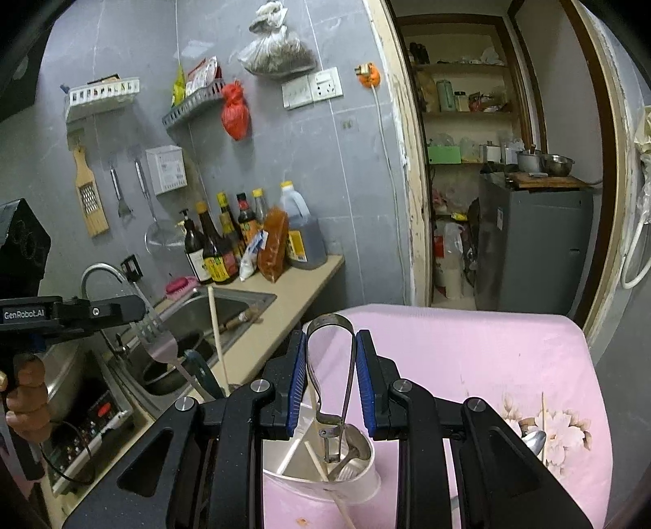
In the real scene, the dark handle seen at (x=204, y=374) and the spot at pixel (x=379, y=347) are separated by 26.7 cm, point to point.
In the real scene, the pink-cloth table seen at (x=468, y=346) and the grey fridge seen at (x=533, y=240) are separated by 80.4 cm, point to point.
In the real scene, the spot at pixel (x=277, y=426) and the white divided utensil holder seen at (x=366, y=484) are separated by 17.0 cm, point to point.
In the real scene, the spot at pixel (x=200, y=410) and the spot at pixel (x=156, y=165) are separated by 84.4 cm, point to point.
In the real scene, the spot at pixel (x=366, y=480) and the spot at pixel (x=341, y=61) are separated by 78.6 cm, point to point.
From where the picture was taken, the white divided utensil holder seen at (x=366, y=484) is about 15.7 cm away.
